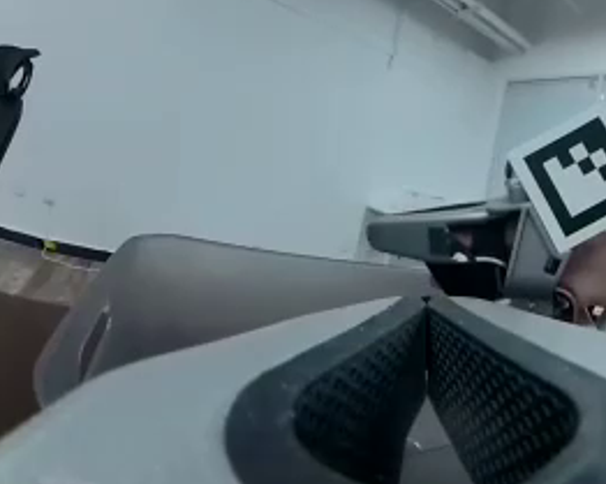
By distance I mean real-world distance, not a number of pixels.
- distance the spot at pixel (484, 184) to the spot at pixel (207, 193): 2.78 metres
- the spot at pixel (234, 230) depth estimate: 2.76 metres
- measured depth of the spot at pixel (304, 56): 2.50 metres
- the spot at pixel (396, 70)–the spot at pixel (357, 26) distance: 0.54 metres
- the spot at pixel (304, 56) ↔ the spot at pixel (234, 230) distance: 1.43 metres
